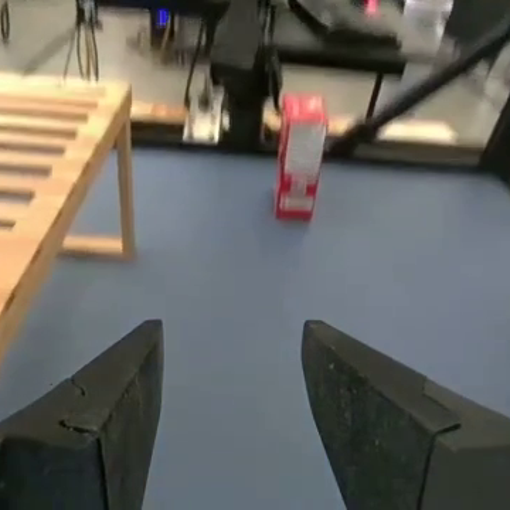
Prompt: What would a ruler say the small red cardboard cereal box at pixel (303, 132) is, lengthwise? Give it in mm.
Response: 133 millimetres.

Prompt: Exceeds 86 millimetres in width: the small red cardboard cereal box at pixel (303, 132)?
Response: No.

